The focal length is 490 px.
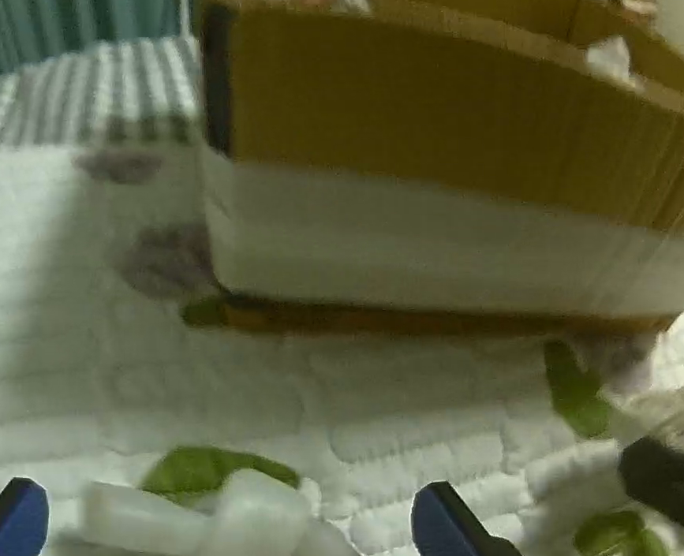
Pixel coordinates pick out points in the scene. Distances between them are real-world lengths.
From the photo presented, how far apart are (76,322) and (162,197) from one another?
0.248ft

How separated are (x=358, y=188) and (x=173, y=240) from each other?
10.0 centimetres

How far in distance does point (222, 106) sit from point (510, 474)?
0.449 ft

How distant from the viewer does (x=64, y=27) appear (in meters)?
1.574

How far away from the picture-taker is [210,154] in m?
0.114

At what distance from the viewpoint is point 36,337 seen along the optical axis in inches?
5.65

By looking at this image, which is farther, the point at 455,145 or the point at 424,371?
the point at 424,371

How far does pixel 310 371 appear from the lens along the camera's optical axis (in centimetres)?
15.9

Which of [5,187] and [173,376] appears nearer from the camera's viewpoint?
[173,376]

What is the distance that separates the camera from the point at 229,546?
0.102 meters

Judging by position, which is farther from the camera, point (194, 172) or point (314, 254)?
point (194, 172)

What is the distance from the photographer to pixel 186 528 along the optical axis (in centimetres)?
9.9

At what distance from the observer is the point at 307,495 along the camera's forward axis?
0.431 ft

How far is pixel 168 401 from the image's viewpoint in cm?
14.2

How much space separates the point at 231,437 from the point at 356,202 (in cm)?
7.8

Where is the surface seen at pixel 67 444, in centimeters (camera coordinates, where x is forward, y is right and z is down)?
(12.5, -8.3, 5.0)

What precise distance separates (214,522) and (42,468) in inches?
2.47

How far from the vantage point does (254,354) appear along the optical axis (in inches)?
6.26

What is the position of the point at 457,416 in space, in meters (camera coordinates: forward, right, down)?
(0.157, 0.040, 0.045)

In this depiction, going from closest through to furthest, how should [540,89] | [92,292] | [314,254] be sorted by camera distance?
[540,89], [314,254], [92,292]

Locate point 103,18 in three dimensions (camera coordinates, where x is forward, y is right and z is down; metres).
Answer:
(1.621, -0.882, -1.111)

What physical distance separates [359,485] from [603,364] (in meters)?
0.120

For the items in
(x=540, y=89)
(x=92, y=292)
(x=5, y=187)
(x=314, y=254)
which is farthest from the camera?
(x=5, y=187)
